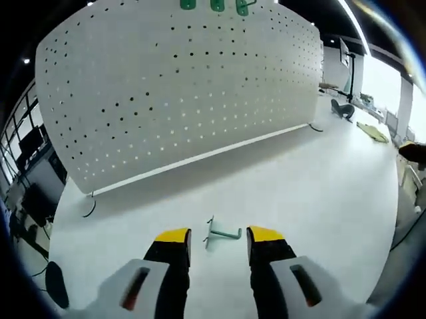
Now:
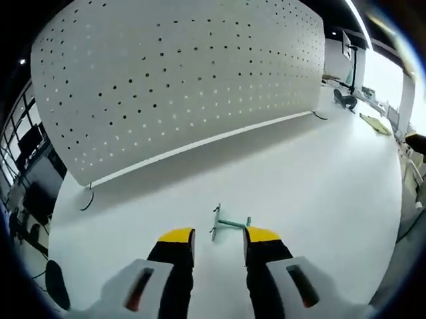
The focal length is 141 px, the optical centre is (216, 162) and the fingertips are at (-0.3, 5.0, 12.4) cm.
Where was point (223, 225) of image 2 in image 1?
[216, 235]
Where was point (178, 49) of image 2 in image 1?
[176, 69]
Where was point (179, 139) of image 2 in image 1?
[177, 154]
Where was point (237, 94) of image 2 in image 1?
[232, 111]
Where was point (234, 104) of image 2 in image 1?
[230, 121]
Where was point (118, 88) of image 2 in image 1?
[120, 105]
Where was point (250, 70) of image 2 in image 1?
[246, 86]
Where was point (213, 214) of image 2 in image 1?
[206, 225]
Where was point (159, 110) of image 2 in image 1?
[158, 127]
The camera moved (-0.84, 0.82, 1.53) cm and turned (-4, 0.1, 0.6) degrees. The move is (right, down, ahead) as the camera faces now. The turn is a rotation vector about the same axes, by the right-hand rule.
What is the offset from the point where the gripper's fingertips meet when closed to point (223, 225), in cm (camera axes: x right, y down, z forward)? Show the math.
Same point in image 1: (216, 235)
Lens distortion: small
With the camera's turn undone = (216, 235) rotated by (4, -0.1, -0.6) degrees = (216, 223)
Disparity in x = 216 - 223 = -7 px, too small to triangulate
Estimated depth ≈ 15.4 cm
Right of the camera ≈ 0.9 cm
Down from the camera ≈ 7.4 cm
From the fingertips = (right, down, depth) - fingertips = (0.9, 7.4, 15.4) - (-0.3, 5.0, 12.4) = (1.2, 2.4, 3.0) cm
Is that point where the fingertips would close? no
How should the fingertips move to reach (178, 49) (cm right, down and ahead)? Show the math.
Same point in image 1: (176, 69)
Lens distortion: too large to triangulate
Estimated depth ≈ 14.8 cm
Right of the camera ≈ -5.5 cm
Down from the camera ≈ -16.3 cm
From the fingertips = (right, down, depth) - fingertips = (-5.5, -16.3, 14.8) - (-0.3, 5.0, 12.4) = (-5.2, -21.3, 2.4) cm
Is that point where the fingertips would close? no
